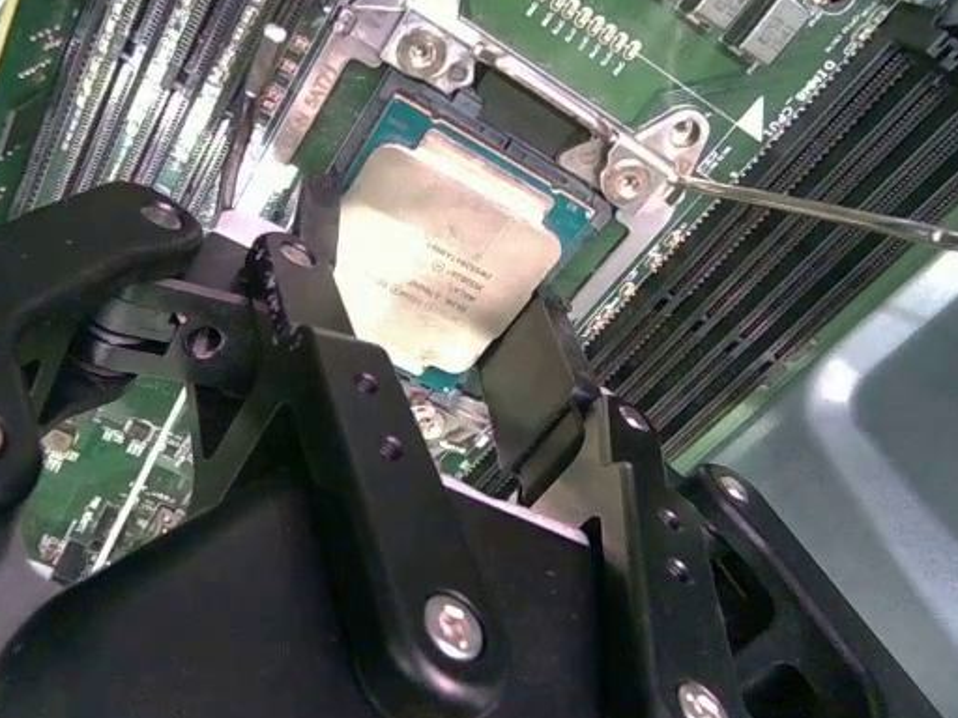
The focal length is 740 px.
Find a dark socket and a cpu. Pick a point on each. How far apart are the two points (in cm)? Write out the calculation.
Dark socket: pixel (530, 118), depth ~ 13.9 cm
Cpu: pixel (448, 258), depth ~ 14.6 cm
Offset in the image plane ~ 3.0 cm
Depth offset = 14.6 - 13.9 = 0.7 cm
Straight-line distance = sqrt(offset in the image plane**2 + depth offset**2) = sqrt(3.0**2 + 0.7**2) = 3.1 cm
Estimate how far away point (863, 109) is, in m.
0.137
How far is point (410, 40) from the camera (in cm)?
13.0
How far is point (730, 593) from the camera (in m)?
0.103
